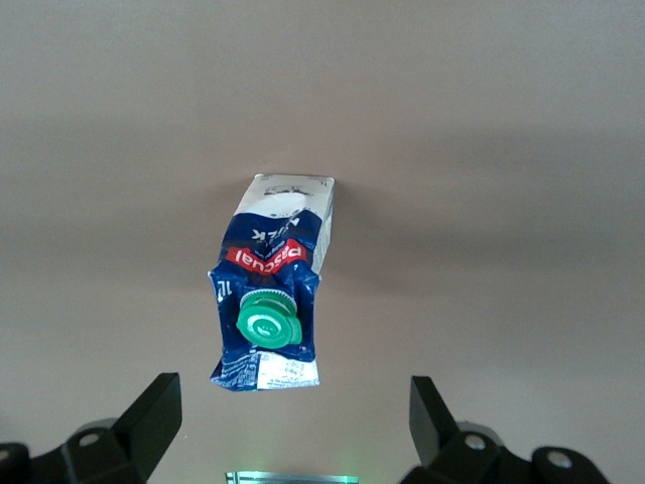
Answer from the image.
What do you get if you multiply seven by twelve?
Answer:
Seven times twelve is eighty-four.
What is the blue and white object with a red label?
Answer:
A drink carton
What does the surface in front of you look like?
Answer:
It is a plain, smooth, greyish-beige surface with soft shadows on it.
What translation, sideways and vertical only, points the jaws at the milk @ column 270, row 304, in inches? Format: JSON Positive means right and up.
Answer:
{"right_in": -0.7, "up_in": 1.0}
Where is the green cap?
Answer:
It is on the blue and white carton.
If the gripper moves 0.7 inches in the direction it points, is it still short of the milk @ column 270, row 304, or not? Format: JSON
Answer:
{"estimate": true}
